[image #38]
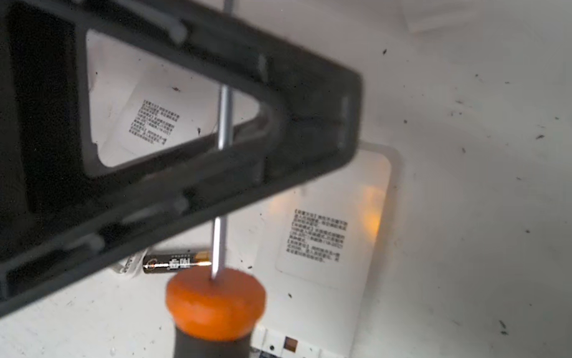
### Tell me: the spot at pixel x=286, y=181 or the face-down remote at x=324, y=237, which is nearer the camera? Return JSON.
{"answer": "spot at pixel x=286, y=181"}

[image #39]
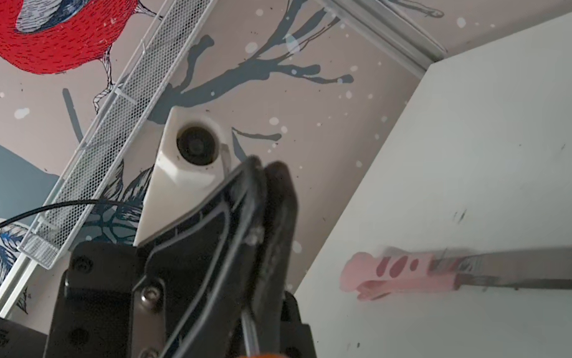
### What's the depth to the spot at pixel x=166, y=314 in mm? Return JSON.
{"answer_mm": 134}

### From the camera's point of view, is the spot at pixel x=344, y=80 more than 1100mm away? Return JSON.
{"answer": false}

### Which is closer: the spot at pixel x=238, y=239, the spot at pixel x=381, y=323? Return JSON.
{"answer": "spot at pixel x=238, y=239"}

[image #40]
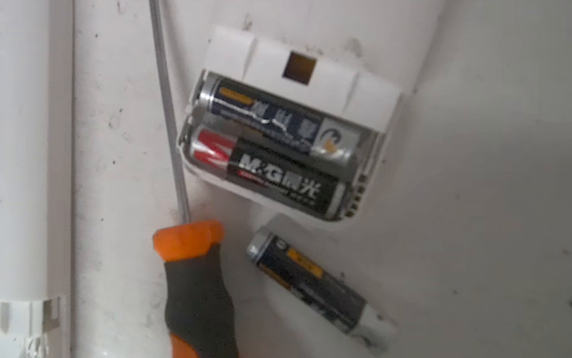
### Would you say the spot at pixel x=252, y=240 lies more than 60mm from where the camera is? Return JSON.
{"answer": true}

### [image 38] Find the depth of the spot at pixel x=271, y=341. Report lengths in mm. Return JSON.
{"answer_mm": 205}

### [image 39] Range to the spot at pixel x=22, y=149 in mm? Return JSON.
{"answer_mm": 583}

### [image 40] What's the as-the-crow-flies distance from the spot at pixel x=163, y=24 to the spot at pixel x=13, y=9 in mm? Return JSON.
{"answer_mm": 44}

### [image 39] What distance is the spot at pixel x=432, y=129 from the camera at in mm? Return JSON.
{"answer_mm": 570}

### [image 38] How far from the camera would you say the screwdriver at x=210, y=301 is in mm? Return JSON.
{"answer_mm": 77}

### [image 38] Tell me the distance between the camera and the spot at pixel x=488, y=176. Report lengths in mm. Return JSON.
{"answer_mm": 232}

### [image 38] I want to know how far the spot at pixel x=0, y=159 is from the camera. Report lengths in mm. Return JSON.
{"answer_mm": 62}

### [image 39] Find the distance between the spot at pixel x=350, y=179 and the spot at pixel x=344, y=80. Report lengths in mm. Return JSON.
{"answer_mm": 149}

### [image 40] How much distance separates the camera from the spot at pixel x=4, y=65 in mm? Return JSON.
{"answer_mm": 109}

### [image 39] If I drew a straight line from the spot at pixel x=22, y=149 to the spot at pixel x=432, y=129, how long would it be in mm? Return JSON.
{"answer_mm": 580}

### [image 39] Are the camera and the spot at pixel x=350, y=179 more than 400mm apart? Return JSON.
{"answer": true}

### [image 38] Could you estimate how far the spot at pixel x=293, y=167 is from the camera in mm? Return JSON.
{"answer_mm": 76}

